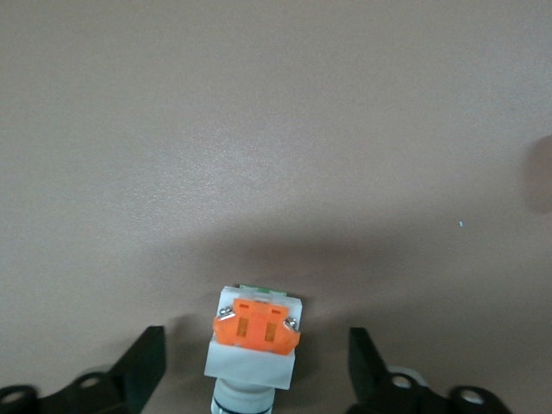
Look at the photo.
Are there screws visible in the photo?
Yes, there are.

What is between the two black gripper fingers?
A white and orange device.

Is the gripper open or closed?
The gripper is open, with its two black fingers spread apart.

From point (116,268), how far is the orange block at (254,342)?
78 millimetres

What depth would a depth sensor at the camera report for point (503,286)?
169 millimetres

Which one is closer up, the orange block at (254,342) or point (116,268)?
the orange block at (254,342)

